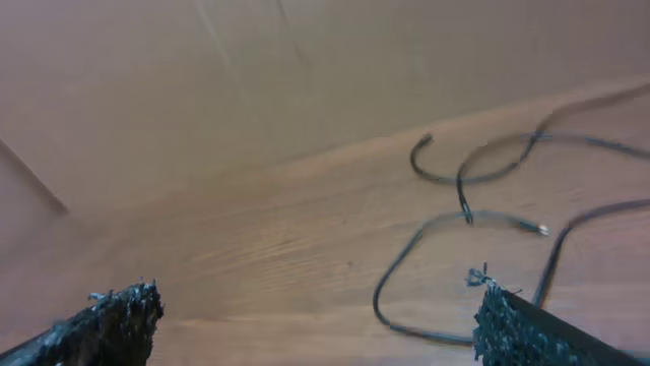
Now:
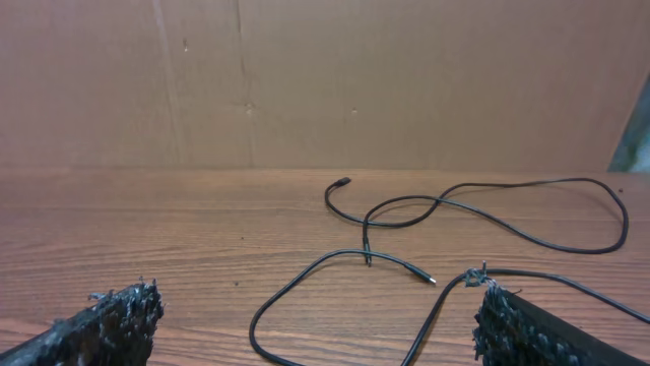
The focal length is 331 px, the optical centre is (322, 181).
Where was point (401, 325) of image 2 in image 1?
[518, 280]
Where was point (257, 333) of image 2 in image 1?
[381, 307]
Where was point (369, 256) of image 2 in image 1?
[469, 216]
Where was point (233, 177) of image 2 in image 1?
[319, 161]
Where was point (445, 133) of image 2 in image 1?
[529, 57]
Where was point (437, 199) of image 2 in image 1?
[532, 135]
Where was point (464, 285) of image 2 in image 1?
[582, 227]
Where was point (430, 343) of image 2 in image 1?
[552, 294]
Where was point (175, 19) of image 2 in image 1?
[229, 34]
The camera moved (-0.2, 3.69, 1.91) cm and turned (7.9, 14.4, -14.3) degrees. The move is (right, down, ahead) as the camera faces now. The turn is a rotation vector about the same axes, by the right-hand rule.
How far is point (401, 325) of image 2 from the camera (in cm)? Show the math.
Same point in image 1: (518, 280)
Lens distortion: small
Without the rotation = (518, 280) rotated by (-7.9, -14.4, 14.3) degrees = (393, 354)
Parallax in y = 354 - 325 = 29 px
Pixels from centre = 354 - 181 = 173 px
Depth = (focal length * move down - pixels from centre * move ahead) / parallax = (331 * 3.69 - 173 * 1.91) / 29 = (1221.39 - 330.43) / 29 = 890.96 / 29 = 30.7 cm
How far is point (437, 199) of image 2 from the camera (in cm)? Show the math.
Same point in image 1: (532, 135)
Lens distortion: small
Without the rotation = (532, 135) rotated by (-7.9, -14.4, 14.3) degrees = (429, 221)
Parallax in y = 221 - 199 = 22 px
Pixels from centre = 221 - 181 = 40 px
Depth = (focal length * move down - pixels from centre * move ahead) / parallax = (331 * 3.69 - 40 * 1.91) / 22 = (1221.39 - 76.4) / 22 = 1144.99 / 22 = 52.0 cm
